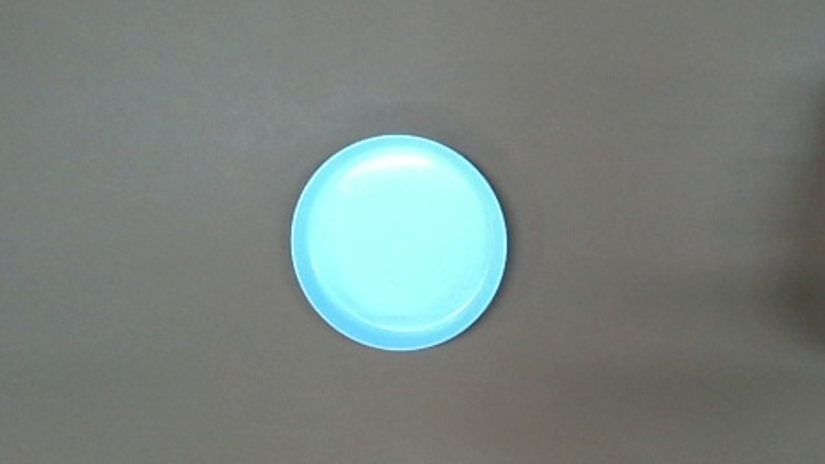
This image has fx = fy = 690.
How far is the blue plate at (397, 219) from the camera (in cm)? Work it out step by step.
Physical size ≈ 18.5 cm
Opposite edges: (399, 136), (399, 349)
Apparent size = 349 − 136 = 213 px
Depth = focal length × physical size ÷ apparent size = 690 × 18.5 ÷ 213 = 59.9 cm
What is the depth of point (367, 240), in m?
0.60
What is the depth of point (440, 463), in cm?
63.6
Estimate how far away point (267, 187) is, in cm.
60.5
